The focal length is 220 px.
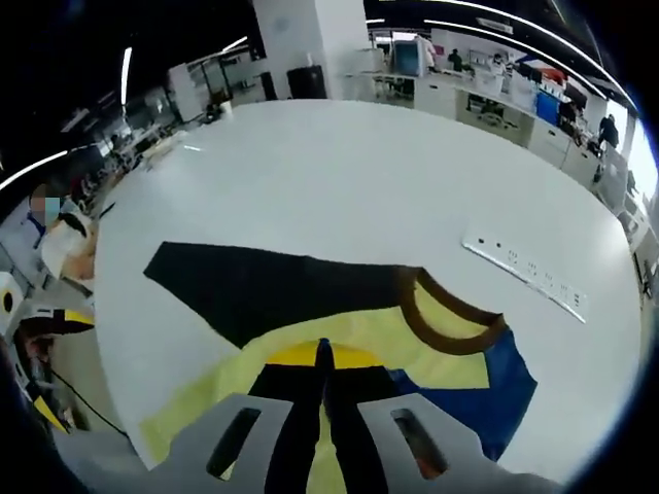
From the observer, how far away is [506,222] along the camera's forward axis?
0.910 feet

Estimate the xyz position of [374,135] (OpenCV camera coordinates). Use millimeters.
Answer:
(132, -302, 520)

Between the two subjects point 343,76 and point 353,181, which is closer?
point 353,181

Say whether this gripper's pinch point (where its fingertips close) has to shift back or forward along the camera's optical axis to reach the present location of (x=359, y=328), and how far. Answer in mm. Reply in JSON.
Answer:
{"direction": "forward", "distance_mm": 92}

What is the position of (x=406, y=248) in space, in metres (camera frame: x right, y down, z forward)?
(0.109, 0.001, 0.280)

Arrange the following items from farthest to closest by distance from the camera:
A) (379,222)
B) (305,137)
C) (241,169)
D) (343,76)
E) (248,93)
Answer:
(248,93) → (343,76) → (305,137) → (241,169) → (379,222)

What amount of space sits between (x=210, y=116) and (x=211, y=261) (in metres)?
1.24

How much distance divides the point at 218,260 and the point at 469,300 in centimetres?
35.6

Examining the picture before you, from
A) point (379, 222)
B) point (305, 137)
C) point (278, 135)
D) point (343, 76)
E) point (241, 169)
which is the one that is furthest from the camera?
point (343, 76)

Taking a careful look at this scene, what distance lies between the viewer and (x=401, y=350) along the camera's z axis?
0.647 ft

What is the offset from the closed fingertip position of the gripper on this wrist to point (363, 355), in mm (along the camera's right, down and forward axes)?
(6, -7, -39)

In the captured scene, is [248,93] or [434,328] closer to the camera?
[434,328]

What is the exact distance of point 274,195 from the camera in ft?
1.32

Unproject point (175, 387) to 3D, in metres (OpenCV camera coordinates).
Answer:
(-0.193, 0.181, 0.189)

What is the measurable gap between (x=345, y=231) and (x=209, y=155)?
0.61m

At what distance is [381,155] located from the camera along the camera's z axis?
443mm

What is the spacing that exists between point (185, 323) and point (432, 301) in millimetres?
324

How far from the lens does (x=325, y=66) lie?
1820mm

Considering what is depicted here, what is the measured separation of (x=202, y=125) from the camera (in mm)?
1082

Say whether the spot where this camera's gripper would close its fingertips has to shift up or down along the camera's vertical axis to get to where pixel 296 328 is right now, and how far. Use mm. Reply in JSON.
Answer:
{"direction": "down", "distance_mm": 34}

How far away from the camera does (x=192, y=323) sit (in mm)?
250

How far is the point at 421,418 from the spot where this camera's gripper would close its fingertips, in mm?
85

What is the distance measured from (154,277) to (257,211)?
0.784 feet

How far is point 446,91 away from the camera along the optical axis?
134.0 centimetres

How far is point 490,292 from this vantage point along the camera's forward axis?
215 millimetres

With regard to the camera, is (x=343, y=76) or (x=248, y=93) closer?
(x=343, y=76)

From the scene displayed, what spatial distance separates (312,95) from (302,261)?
242.6cm
